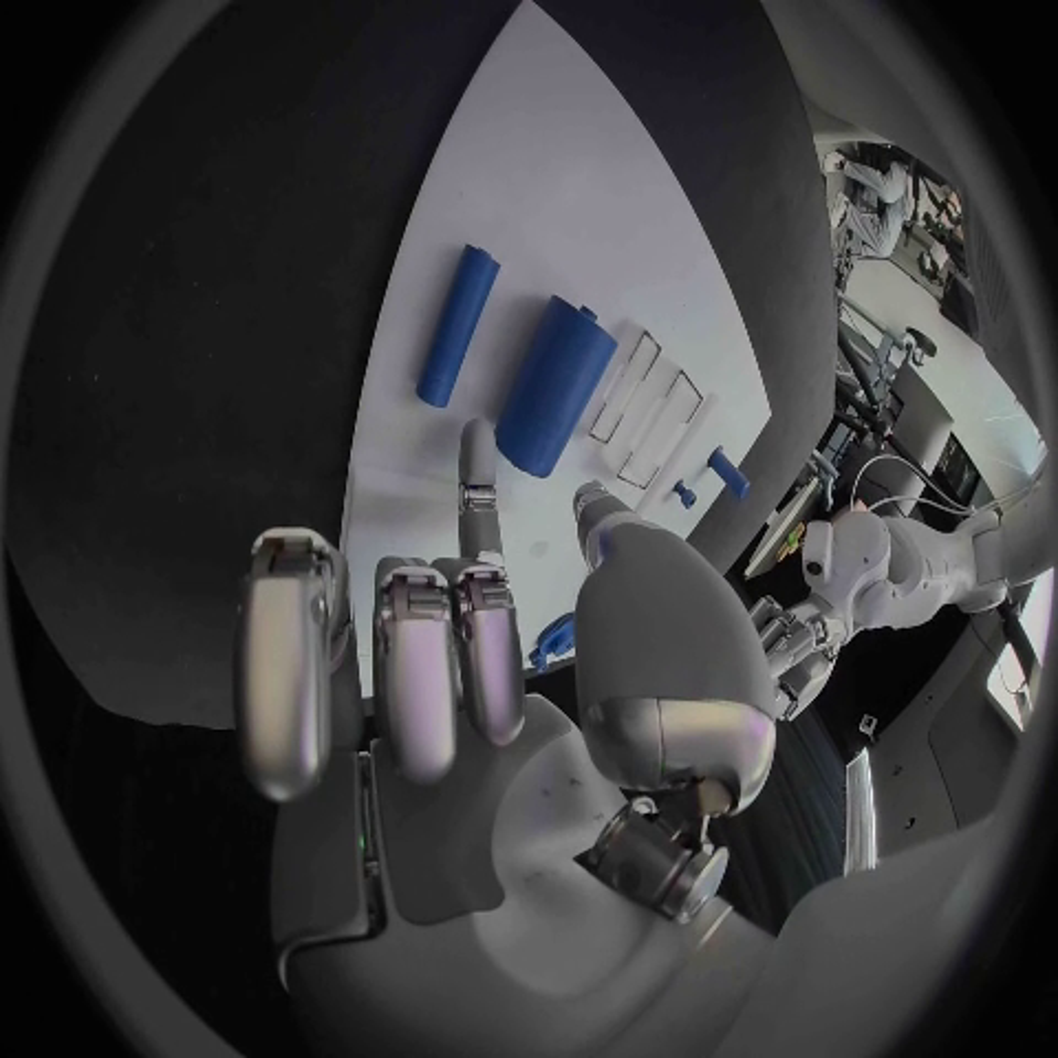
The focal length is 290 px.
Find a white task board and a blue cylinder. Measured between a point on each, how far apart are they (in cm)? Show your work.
White task board: at (607, 219), depth ≈ 10.1 cm
Blue cylinder: at (567, 358), depth ≈ 10.7 cm
Difference across the image ≈ 6.1 cm
Depth difference = 10.7 - 10.1 = 0.6 cm
Total distance = sqrt(difference across the image^2 + depth difference^2) = sqrt(6.1^2 + 0.6^2) = 6.1 cm
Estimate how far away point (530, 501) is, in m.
0.189
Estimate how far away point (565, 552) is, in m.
0.240
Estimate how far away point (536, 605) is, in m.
0.274
